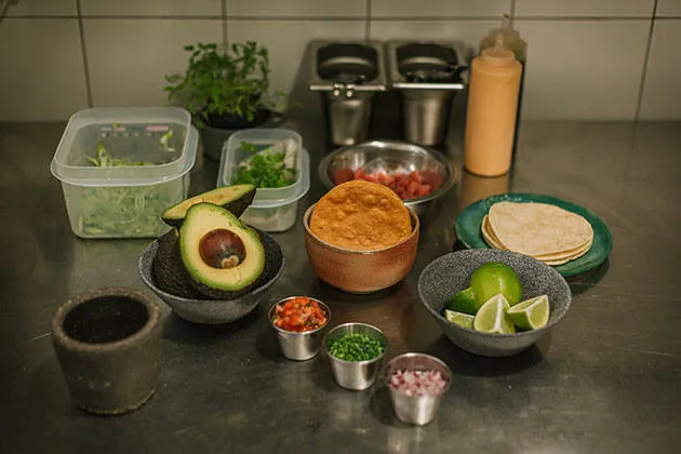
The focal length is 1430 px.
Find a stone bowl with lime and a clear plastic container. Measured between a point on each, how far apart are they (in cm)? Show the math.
Stone bowl with lime: pixel (493, 299), depth: about 152.4 cm
Clear plastic container: pixel (124, 169), depth: about 168.4 cm
Offset in the image plane: about 44.2 cm
Depth offset = 168.4 - 152.4 = 16.0 cm
Total distance = sqrt(offset in the image plane^2 + depth offset^2) = sqrt(44.2^2 + 16.0^2) = 47.0 cm
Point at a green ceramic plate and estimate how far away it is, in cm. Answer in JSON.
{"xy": [565, 269], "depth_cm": 164.6}
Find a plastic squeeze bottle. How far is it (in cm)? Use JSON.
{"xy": [492, 111], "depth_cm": 183.9}
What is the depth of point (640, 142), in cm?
199.9
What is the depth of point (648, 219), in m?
1.797
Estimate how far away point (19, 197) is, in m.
1.832
